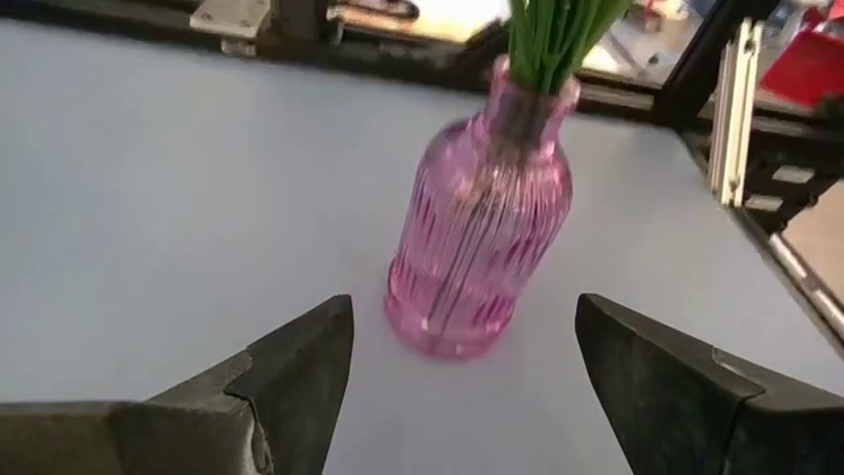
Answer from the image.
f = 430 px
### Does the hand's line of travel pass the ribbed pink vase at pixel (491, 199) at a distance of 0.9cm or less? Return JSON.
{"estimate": false}

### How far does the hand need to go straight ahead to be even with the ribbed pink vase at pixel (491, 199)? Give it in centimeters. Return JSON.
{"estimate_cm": 4.3}

